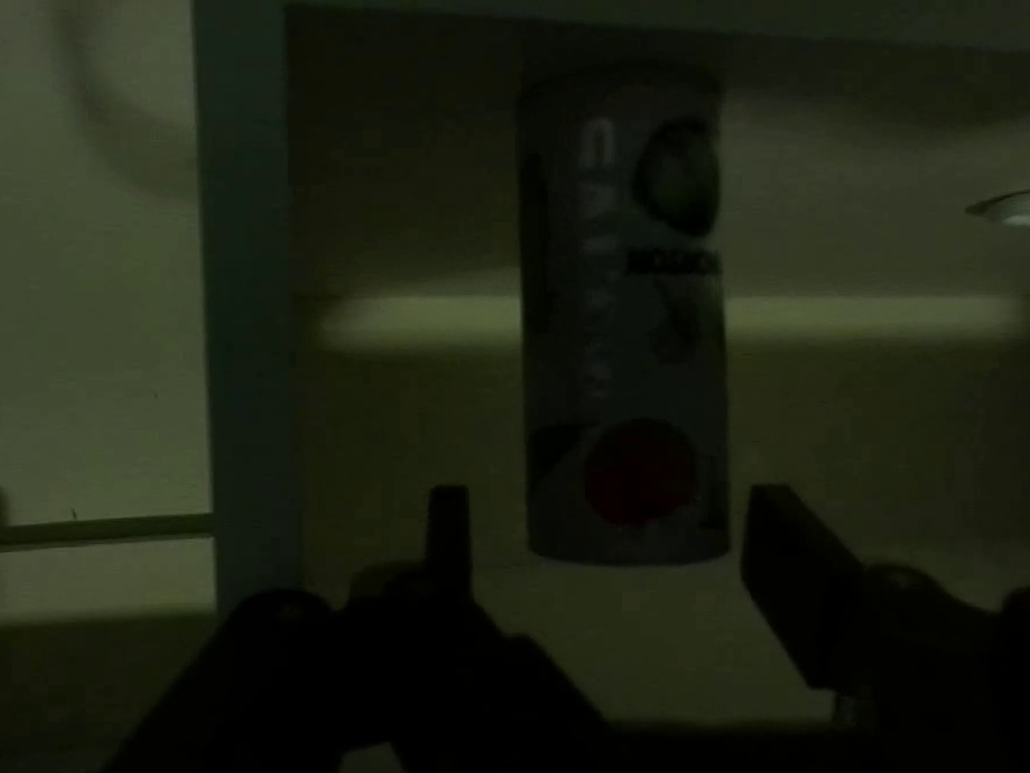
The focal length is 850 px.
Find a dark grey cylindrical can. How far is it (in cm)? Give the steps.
Position in the image: (617, 125)
Edge pixels: (617, 69), (629, 564)
Size in the image = √((629 − 617)² + (564 − 69)²) = 495 px
Real size ≈ 8.9 cm
Depth = focal length × real size / size in the image = 850 × 8.9 / 495 = 15.3 cm
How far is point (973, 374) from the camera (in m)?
0.58
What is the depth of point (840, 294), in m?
0.55
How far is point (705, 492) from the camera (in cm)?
15.6
